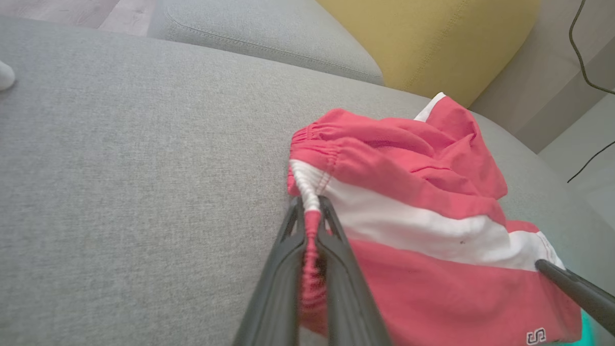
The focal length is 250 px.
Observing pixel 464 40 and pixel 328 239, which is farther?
pixel 464 40

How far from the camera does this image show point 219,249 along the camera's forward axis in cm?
14.0

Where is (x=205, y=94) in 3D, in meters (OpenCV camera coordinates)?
(-0.096, -0.073, 0.235)

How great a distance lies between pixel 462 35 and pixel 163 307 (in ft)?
2.554

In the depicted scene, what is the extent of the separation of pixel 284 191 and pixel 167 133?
0.097 meters

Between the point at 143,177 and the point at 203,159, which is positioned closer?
the point at 143,177

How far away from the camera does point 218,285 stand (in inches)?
5.04

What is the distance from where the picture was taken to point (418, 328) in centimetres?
12.6

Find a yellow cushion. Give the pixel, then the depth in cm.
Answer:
(422, 34), 64.1 cm

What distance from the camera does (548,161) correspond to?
0.818 meters

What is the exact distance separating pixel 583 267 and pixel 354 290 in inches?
15.92

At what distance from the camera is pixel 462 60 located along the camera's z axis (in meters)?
0.655

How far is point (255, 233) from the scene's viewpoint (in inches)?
6.05

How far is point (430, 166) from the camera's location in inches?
7.88

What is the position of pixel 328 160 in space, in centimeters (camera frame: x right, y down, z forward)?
(1.1, -0.6, 12.6)

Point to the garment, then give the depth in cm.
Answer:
[416, 155], 21.1 cm

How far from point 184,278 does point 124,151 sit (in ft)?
0.314

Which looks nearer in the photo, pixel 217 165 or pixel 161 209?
pixel 161 209

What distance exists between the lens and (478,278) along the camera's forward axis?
0.163 metres
